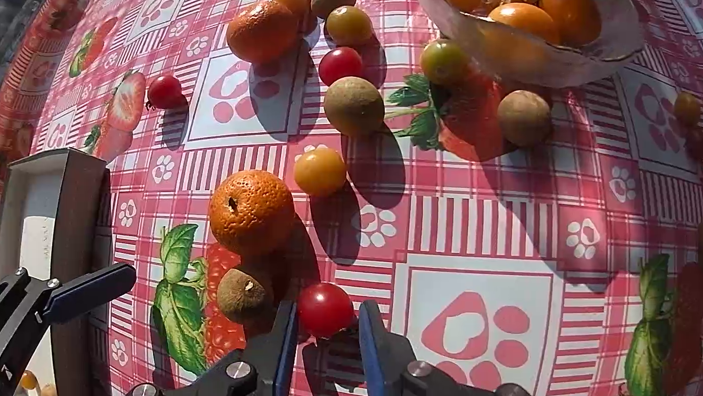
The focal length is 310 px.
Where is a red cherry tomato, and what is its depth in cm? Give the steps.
Pixel: (324, 309)
Edges: (317, 284), (332, 336)
Span in pixels = sqrt((332 - 317)**2 + (336 - 284)**2) = 54 px
Physical span ~ 2.1 cm
Distance from the camera = focal length * physical span / span in pixels = 310 * 2.1 / 54 = 12.1 cm
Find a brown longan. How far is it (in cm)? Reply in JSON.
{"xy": [243, 294], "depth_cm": 12.4}
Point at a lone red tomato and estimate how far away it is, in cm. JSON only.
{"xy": [165, 90], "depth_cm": 16.0}
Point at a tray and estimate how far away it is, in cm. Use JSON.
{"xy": [78, 209], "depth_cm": 16.7}
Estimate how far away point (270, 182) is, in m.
0.123
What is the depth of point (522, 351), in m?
0.107
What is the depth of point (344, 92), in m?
0.118
